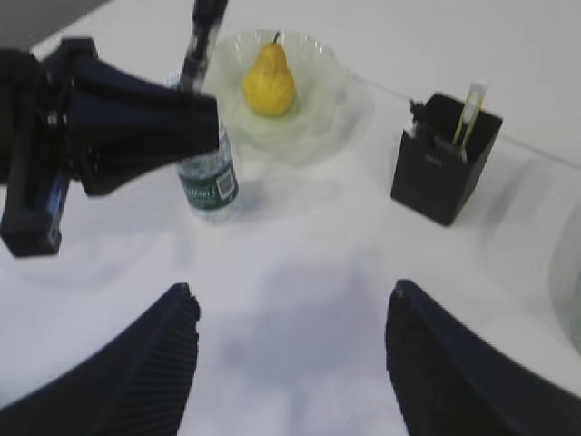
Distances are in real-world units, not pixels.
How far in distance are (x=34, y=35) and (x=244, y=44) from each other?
2.199 ft

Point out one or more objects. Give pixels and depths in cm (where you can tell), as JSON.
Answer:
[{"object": "plate", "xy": [331, 109], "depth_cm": 62.4}, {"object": "pear", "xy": [270, 80], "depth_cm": 58.2}, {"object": "water bottle", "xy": [209, 177]}]

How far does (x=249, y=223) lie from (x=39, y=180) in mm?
312

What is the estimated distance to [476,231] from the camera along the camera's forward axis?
49.0 centimetres

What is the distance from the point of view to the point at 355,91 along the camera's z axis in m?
0.651

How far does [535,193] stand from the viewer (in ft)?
1.685

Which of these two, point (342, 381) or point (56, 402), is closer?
point (56, 402)

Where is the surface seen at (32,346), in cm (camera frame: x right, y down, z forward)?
(-26.1, 14.7, 45.1)

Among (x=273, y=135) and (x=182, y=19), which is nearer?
(x=273, y=135)

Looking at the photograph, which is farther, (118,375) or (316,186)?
(316,186)

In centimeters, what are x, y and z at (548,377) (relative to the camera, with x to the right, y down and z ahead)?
(22.5, 15.5, 39.4)

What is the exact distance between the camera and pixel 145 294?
0.476 meters

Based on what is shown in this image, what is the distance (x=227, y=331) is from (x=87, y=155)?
25.8 centimetres

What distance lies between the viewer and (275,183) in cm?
55.4

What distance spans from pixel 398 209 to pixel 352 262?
0.291 ft

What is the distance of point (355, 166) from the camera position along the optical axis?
0.561 m

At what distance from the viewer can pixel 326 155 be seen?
1.894ft

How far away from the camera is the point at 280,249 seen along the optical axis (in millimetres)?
496
